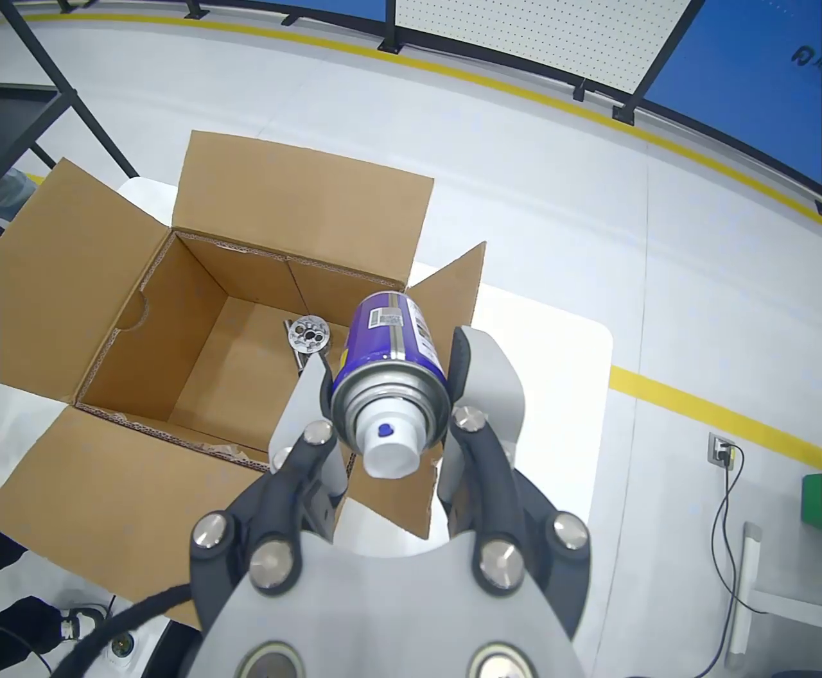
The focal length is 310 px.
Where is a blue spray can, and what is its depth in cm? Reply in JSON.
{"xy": [390, 348], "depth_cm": 10.7}
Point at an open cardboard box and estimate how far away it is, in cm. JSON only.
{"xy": [64, 270], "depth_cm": 30.7}
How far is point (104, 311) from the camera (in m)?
0.334
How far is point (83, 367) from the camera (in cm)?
31.9
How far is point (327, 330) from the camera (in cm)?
45.0
